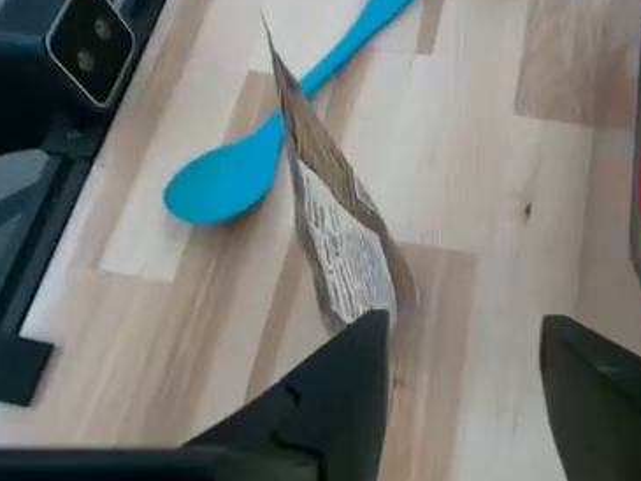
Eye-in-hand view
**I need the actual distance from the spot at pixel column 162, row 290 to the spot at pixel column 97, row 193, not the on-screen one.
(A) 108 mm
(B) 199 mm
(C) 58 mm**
(C) 58 mm

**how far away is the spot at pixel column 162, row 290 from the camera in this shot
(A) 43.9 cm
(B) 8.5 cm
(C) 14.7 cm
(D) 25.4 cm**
(D) 25.4 cm

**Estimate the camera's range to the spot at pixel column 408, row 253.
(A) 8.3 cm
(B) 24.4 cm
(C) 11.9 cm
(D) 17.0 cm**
(B) 24.4 cm

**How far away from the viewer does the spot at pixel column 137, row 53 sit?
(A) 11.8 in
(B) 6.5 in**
(A) 11.8 in

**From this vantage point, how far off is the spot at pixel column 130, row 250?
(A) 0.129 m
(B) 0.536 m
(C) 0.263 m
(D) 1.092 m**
(C) 0.263 m

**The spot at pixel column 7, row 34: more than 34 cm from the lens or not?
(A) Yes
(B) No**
(B) No

